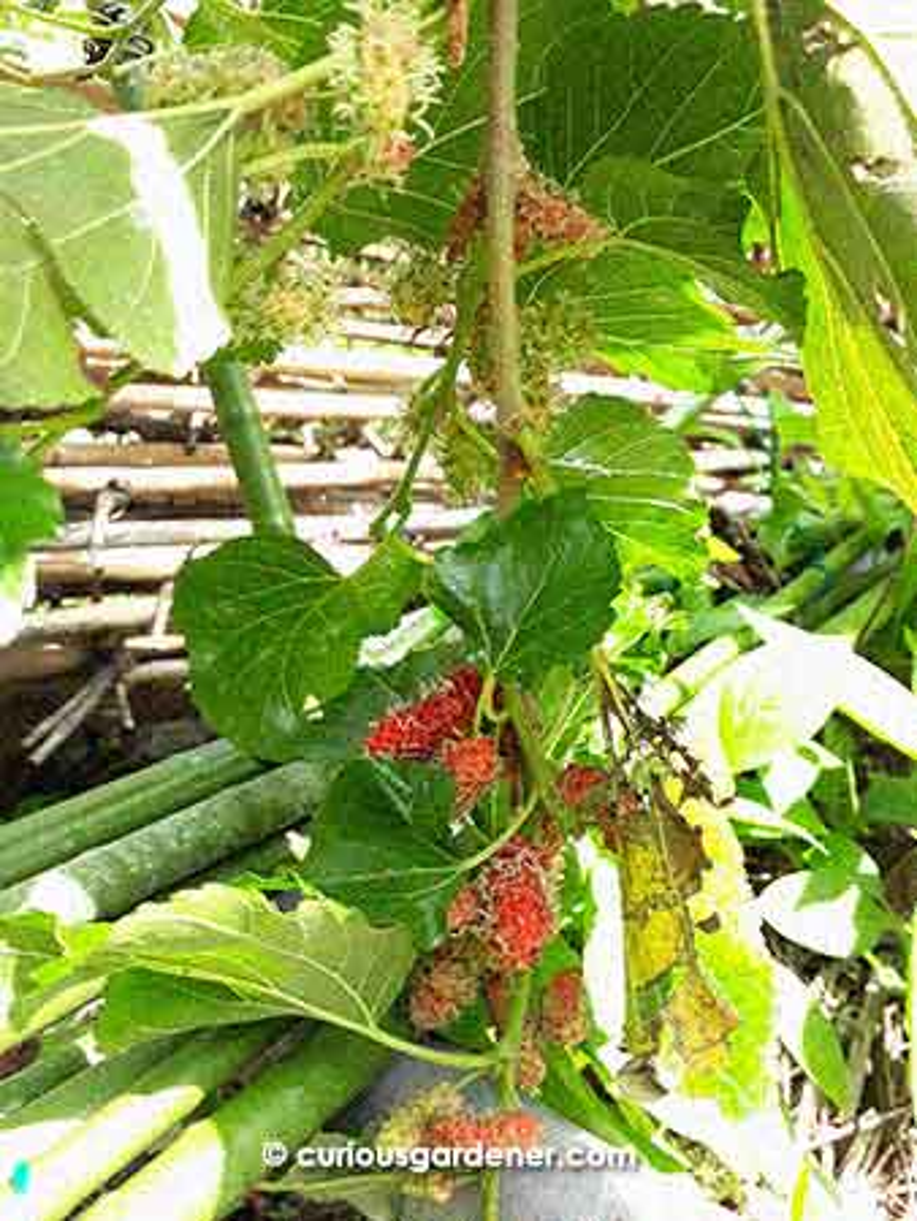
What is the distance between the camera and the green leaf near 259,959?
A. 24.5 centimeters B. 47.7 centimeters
B
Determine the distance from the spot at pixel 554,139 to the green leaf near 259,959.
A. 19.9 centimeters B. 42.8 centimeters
A
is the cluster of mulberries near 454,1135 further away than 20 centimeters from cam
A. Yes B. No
A
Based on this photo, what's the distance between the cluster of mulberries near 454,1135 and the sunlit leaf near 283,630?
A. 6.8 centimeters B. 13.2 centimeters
B
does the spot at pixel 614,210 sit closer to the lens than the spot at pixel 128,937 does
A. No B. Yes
A
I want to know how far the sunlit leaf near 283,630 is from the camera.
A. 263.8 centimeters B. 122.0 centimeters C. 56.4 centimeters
C
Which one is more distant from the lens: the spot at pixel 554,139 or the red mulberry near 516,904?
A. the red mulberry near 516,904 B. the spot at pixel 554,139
B
